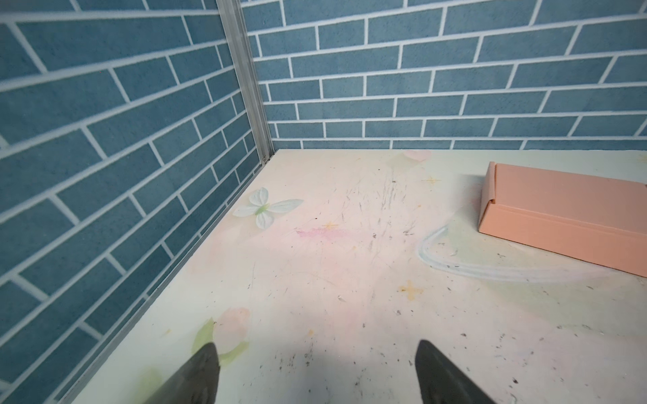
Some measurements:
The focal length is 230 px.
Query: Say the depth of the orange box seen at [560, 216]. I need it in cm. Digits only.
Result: 24.1
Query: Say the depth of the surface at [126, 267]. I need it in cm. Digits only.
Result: 30.4
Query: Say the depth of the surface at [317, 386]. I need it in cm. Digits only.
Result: 19.3
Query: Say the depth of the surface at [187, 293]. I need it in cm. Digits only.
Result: 28.0
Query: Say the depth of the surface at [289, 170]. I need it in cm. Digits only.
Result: 48.1
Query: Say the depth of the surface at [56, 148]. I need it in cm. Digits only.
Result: 22.9
